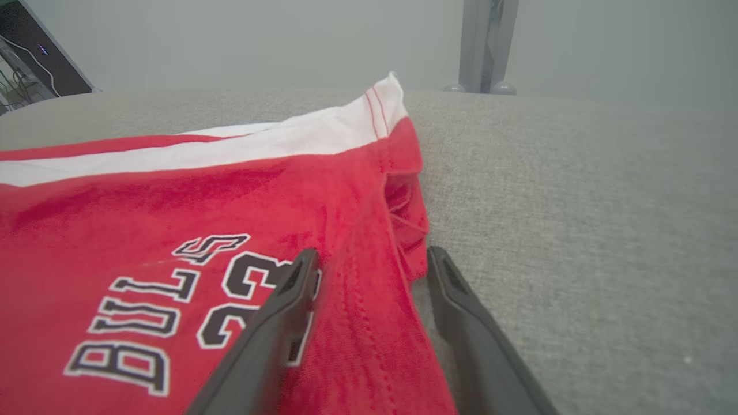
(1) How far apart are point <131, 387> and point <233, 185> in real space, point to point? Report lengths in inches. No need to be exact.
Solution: About 3in apart.
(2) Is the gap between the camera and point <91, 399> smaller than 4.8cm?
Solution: No
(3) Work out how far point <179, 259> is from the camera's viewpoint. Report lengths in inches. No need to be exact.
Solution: It's about 4in away.
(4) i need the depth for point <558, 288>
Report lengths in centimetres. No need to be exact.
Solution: Around 9cm.
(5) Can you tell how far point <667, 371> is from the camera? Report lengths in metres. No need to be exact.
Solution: Roughly 0.07m.
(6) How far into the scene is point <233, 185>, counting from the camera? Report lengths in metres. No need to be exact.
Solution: Point <233, 185> sits about 0.13m away.
